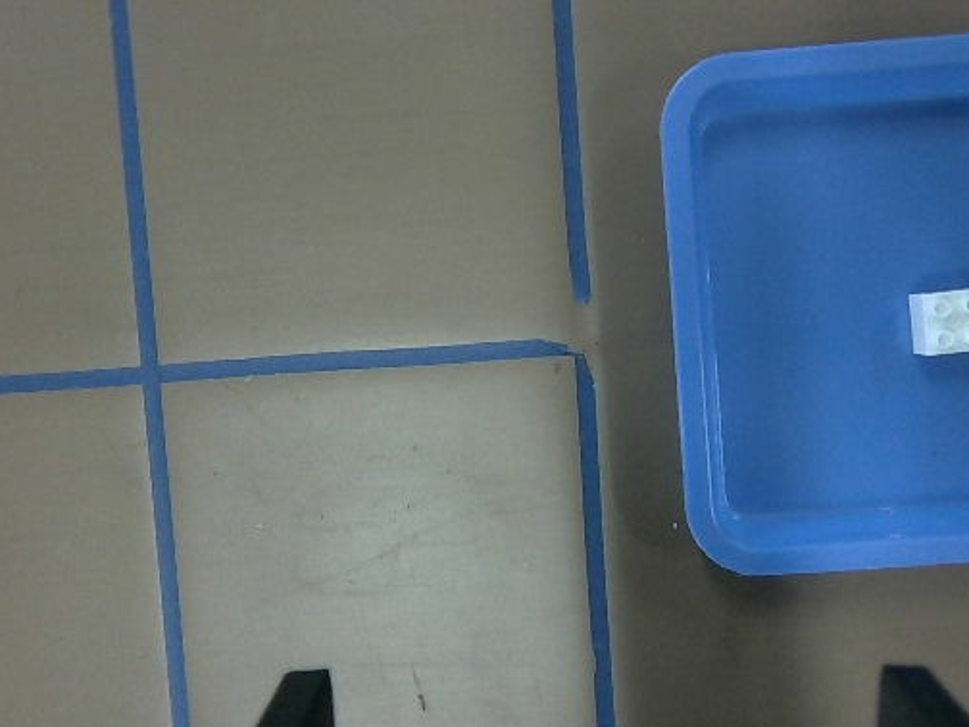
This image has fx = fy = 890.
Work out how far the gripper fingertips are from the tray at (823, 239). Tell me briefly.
37.0 cm.
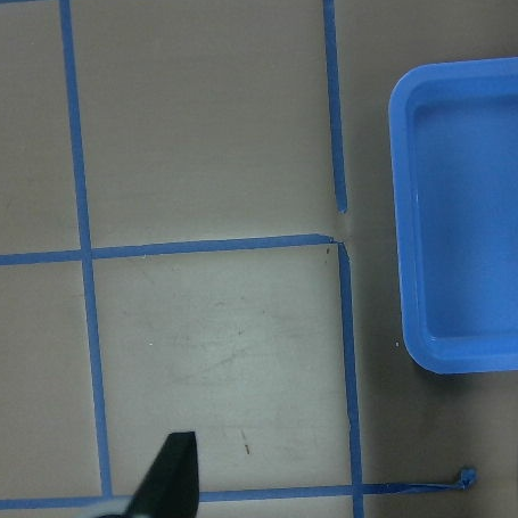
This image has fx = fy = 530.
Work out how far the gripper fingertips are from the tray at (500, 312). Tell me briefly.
36.2 cm.
